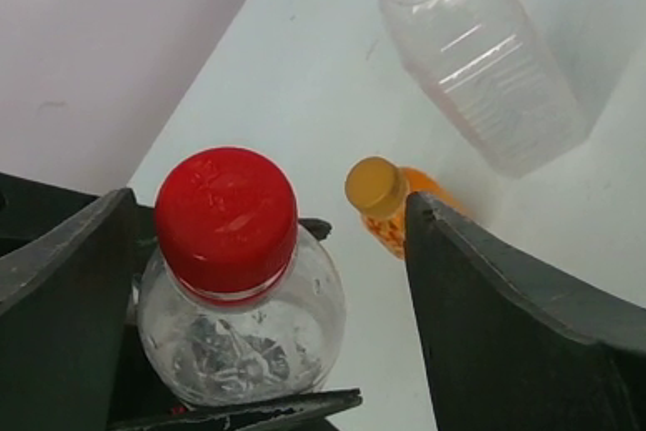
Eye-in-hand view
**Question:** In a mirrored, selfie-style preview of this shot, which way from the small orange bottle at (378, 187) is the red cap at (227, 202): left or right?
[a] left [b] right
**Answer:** [b]

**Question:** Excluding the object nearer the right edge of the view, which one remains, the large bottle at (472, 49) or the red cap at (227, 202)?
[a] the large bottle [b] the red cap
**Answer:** [b]

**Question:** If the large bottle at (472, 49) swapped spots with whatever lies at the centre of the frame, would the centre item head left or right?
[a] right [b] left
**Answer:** [a]

